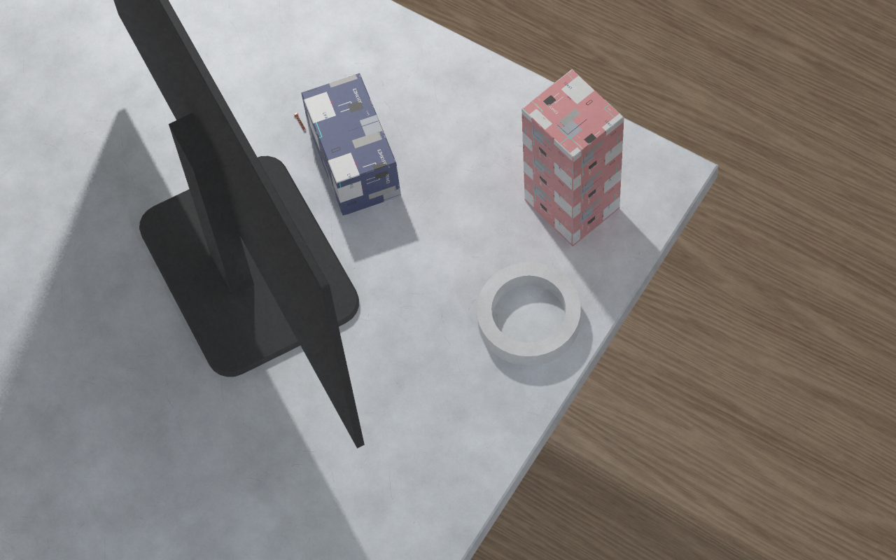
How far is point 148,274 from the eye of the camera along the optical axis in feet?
7.533

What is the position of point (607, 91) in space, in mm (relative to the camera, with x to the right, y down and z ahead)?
(236, -278, 3216)

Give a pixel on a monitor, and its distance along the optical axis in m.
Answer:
(231, 211), 2.127 m

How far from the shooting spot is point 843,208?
311.2cm

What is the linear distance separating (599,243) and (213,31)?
0.501m

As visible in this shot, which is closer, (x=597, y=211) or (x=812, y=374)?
(x=597, y=211)

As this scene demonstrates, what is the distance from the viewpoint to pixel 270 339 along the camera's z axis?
224.5 cm

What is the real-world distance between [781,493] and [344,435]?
91.9 centimetres

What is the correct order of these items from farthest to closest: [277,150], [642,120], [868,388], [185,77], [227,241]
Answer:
[642,120], [868,388], [277,150], [227,241], [185,77]

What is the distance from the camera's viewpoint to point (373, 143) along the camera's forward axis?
7.441 ft

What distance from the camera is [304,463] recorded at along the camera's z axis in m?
2.193

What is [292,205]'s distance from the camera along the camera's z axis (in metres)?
2.312

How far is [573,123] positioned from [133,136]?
522 mm

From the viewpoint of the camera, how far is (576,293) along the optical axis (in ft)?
7.334

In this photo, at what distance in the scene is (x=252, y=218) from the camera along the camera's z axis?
2.005m

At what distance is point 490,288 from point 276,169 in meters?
0.275

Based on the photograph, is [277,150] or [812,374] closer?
[277,150]

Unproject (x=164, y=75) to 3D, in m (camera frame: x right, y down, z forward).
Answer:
(-0.279, -0.202, 2.150)
